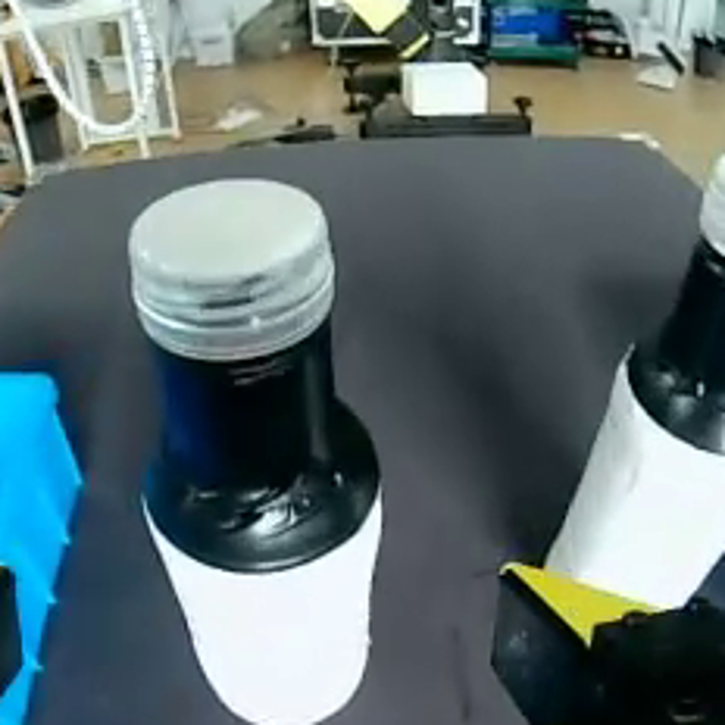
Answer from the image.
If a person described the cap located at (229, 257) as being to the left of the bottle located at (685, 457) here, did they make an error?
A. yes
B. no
B
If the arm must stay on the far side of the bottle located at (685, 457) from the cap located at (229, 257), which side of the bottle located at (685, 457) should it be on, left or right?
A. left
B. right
B
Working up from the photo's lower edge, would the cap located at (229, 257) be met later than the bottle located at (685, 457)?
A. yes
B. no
A
